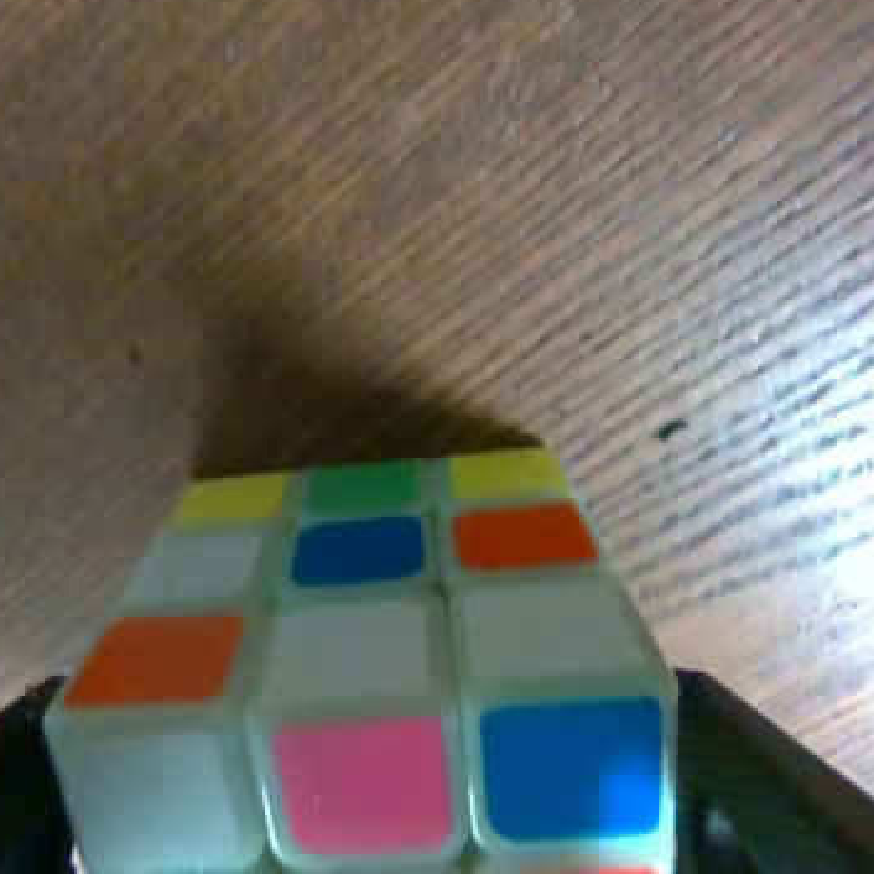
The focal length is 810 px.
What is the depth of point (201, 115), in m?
0.106
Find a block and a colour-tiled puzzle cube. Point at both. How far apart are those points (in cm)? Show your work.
Block: pixel (352, 736), depth ≈ 6.9 cm
Colour-tiled puzzle cube: pixel (370, 692), depth ≈ 7.1 cm
Difference in the image plane ≈ 0.4 cm
Depth difference = 7.1 − 6.9 = 0.2 cm
Total distance = √(difference in the image plane² + depth difference²) = √(0.4² + 0.2²) = 0.4 cm
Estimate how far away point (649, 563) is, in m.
0.124
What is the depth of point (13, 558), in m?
0.130
